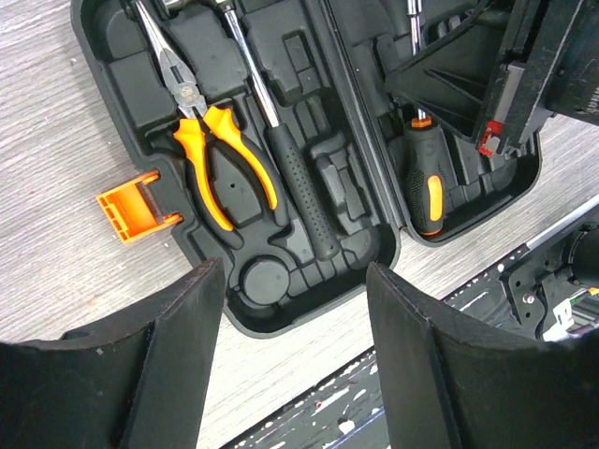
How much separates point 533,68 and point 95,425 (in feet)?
0.64

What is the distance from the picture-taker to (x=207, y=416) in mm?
299

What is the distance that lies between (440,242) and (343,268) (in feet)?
0.27

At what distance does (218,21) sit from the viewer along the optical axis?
226 millimetres

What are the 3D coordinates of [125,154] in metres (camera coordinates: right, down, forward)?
(-0.117, -0.048, 0.246)

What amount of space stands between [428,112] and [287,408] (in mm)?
265

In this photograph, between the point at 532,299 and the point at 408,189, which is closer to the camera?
the point at 408,189

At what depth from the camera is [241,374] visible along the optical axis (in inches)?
11.87

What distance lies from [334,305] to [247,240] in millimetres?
81

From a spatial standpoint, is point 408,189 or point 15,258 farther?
point 408,189

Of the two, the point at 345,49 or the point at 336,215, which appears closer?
the point at 345,49

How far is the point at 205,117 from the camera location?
0.23 meters

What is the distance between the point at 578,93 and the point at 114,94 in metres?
0.23

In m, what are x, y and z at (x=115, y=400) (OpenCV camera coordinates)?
(-0.032, 0.030, 0.063)

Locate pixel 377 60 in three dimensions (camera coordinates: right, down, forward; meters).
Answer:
(0.056, -0.120, 0.263)

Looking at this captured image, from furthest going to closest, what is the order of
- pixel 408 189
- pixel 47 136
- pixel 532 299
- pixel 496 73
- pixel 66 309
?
1. pixel 532 299
2. pixel 408 189
3. pixel 66 309
4. pixel 47 136
5. pixel 496 73

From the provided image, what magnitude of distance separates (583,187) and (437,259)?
19.1 centimetres

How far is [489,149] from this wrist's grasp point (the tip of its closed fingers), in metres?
0.13

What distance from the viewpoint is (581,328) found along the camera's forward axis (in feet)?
1.36

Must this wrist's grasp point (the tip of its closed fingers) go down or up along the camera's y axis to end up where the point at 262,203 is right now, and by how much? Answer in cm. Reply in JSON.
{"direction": "up", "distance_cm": 3.3}

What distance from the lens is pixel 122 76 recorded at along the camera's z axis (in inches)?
8.34

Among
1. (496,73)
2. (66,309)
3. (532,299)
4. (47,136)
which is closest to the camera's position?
(496,73)

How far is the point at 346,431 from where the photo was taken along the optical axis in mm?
345

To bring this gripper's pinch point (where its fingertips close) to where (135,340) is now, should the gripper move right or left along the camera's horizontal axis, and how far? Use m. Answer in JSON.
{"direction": "left", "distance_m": 0.029}

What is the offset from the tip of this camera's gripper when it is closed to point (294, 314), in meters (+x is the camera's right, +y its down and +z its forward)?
(-0.002, 0.050, 0.130)

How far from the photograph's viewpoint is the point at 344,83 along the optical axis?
250 mm

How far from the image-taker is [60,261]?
0.803 ft
